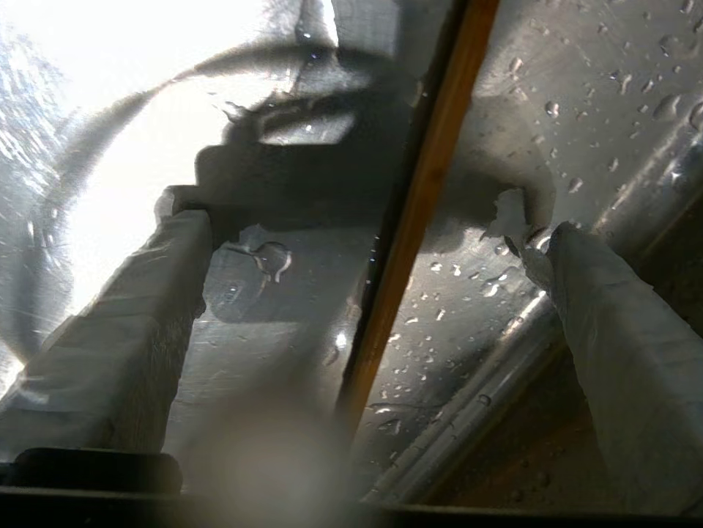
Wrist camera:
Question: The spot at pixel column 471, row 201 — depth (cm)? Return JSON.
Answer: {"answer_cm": 13.8}

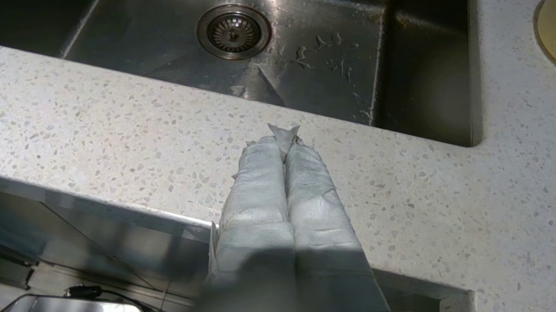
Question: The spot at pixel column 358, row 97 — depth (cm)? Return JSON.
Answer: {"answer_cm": 56.5}

